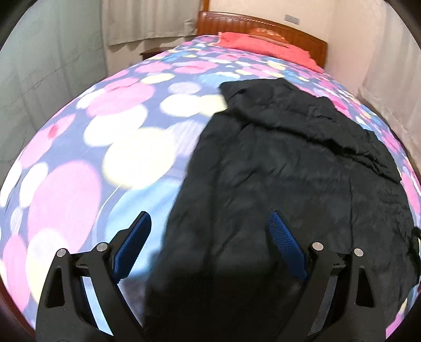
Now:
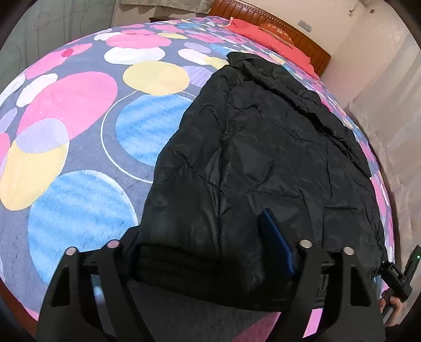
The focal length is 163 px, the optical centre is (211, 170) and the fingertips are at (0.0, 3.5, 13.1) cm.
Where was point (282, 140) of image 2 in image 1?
[295, 209]
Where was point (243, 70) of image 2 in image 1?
[237, 113]
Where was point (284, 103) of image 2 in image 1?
[293, 140]
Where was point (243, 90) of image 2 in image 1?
[239, 149]
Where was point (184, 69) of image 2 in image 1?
[168, 132]
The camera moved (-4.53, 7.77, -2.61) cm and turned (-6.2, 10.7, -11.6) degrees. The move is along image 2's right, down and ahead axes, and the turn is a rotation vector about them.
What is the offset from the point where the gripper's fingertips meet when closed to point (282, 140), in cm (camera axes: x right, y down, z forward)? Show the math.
Match in image 1: (295, 209)
Lens distortion: too large to triangulate
Depth ≈ 18.2 cm
Right of the camera ≈ 8.6 cm
Down from the camera ≈ -3.7 cm
Offset = (right, down, depth) - fingertips = (8.6, -3.7, 18.2) - (0.0, 3.5, 13.1) = (8.6, -7.2, 5.1) cm
Would the fingertips close on that exact spot? no
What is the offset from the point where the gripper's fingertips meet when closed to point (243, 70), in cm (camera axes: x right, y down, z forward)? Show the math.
Match in image 1: (237, 113)
Lens distortion: too large to triangulate
Depth ≈ 25.0 cm
Right of the camera ≈ 5.8 cm
Down from the camera ≈ -18.3 cm
Offset = (right, down, depth) - fingertips = (5.8, -18.3, 25.0) - (0.0, 3.5, 13.1) = (5.8, -21.8, 11.9) cm
Would the fingertips close on that exact spot? no
